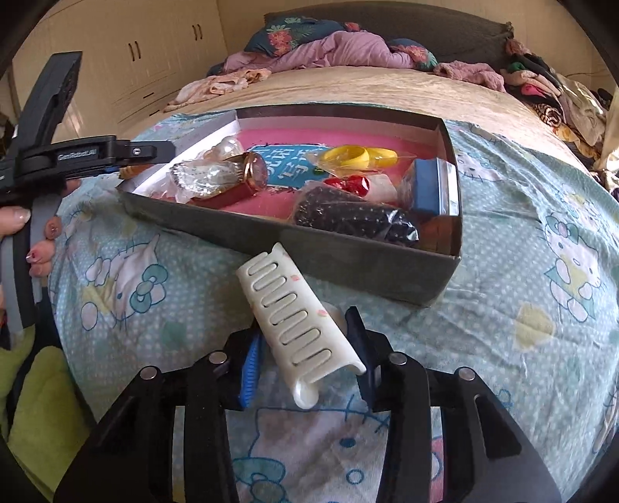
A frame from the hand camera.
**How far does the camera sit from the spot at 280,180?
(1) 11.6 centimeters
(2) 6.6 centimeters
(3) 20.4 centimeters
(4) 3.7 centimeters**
3

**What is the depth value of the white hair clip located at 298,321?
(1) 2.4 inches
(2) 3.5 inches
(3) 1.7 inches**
2

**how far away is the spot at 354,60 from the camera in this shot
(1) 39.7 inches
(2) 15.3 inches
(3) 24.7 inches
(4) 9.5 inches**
1

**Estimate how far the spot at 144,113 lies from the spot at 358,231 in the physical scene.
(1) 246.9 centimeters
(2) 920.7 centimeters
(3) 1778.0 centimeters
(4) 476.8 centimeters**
1

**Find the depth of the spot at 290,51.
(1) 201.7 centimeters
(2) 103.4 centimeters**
2

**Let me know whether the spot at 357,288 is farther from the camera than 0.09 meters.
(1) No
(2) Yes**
2

